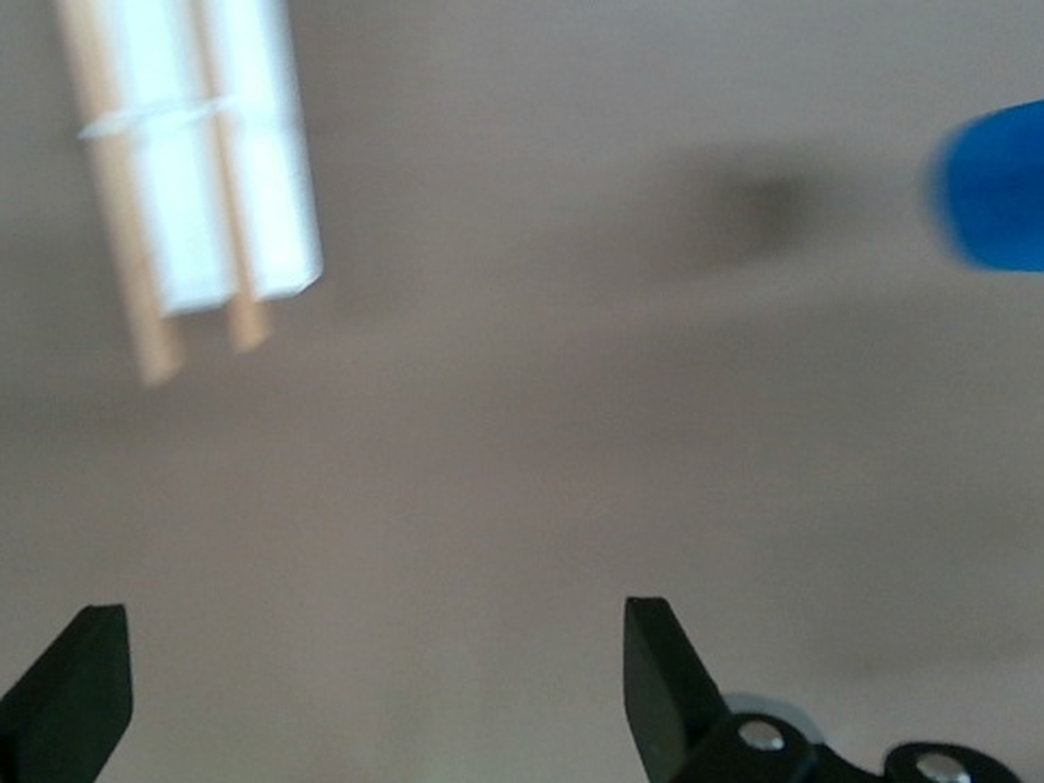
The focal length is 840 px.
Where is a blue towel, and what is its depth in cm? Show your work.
Position in the image: (1032, 184)
Edges: (1023, 104), (1023, 270)
Apparent span = 270 - 104 = 166 px
True span ~ 7.9 cm
Distance = focal length * true span / apparent span = 840 * 7.9 / 166 = 40.0 cm
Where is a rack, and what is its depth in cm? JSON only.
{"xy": [180, 173], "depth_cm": 43.4}
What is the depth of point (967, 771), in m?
0.092
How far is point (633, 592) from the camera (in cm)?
61.2
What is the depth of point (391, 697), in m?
0.607
